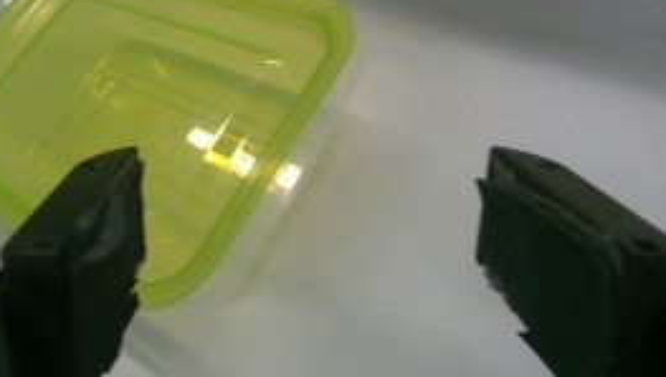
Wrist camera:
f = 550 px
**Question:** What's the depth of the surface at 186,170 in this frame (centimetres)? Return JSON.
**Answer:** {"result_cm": 20.8}

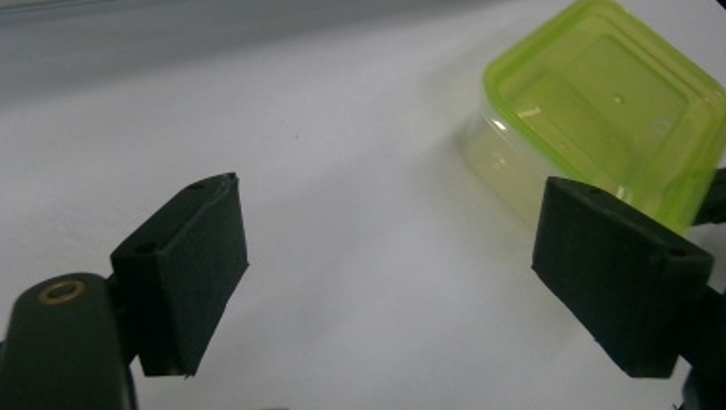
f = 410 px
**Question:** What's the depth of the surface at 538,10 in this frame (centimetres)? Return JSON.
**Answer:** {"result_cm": 31.4}

